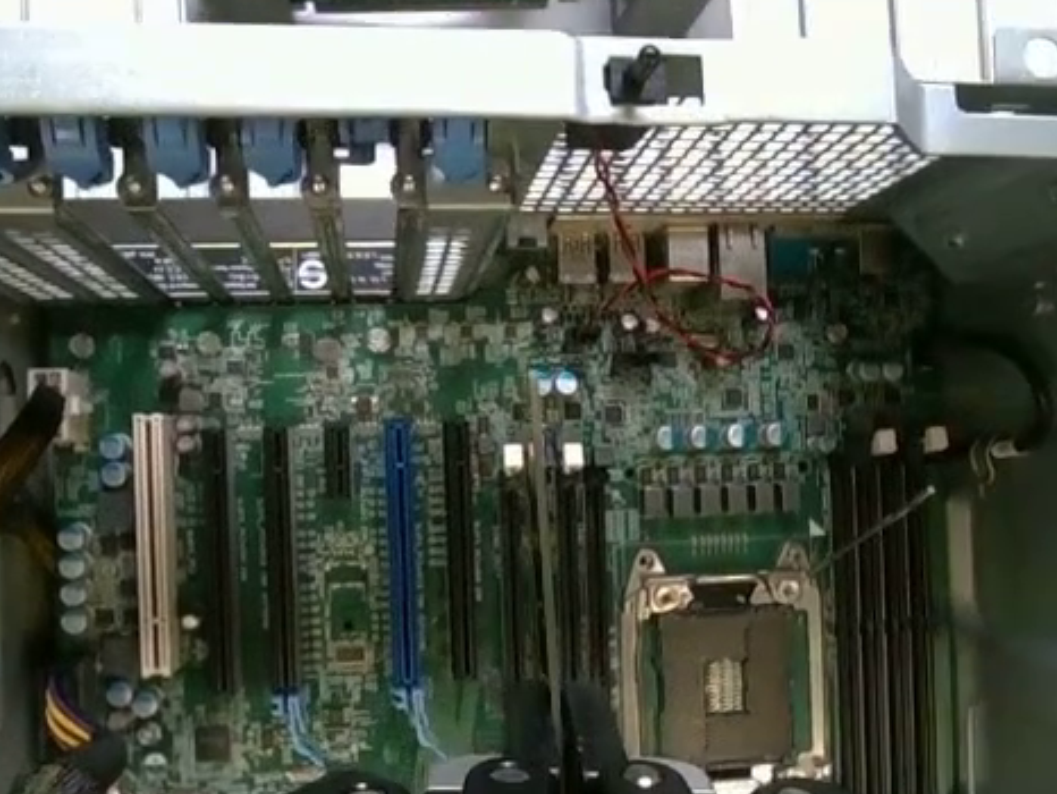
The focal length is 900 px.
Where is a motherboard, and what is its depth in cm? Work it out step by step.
Location: (359, 518)
Endpoints: (59, 584), (830, 497)
Apparent size = √((830 − 59)² + (584 − 497)²) = 776 px
Physical size ≈ 27.7 cm
Depth = focal length × physical size / apparent size = 900 × 27.7 / 776 = 32.1 cm
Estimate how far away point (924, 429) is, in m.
0.339
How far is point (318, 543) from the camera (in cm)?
31.4
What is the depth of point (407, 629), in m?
0.310
